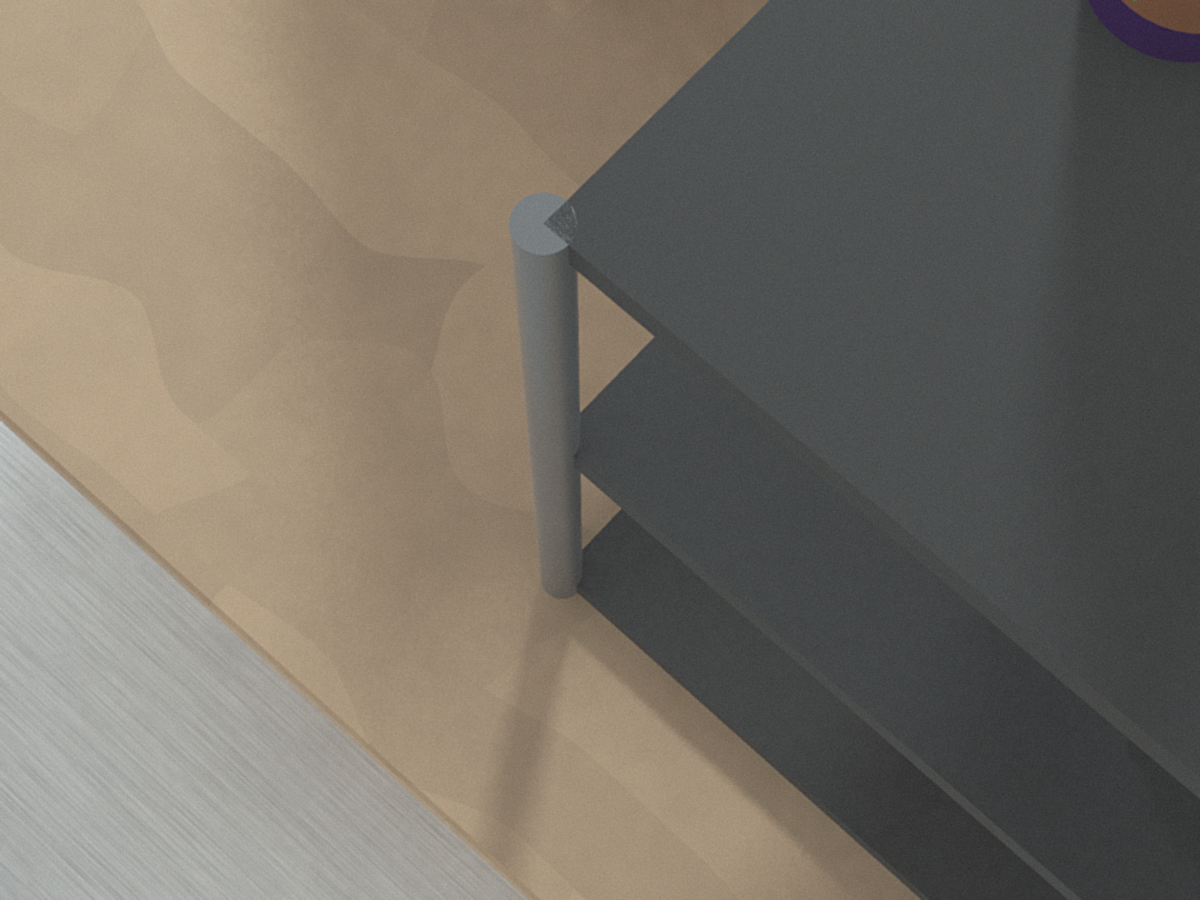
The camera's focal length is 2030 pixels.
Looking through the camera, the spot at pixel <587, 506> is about 871mm away.
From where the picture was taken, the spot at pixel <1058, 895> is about 808mm away.
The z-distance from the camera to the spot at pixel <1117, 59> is 538mm.
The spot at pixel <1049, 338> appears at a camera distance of 513mm.
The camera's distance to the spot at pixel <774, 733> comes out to 828mm.
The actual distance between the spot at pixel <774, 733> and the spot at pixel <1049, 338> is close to 349mm.
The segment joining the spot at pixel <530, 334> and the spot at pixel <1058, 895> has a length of 373mm.
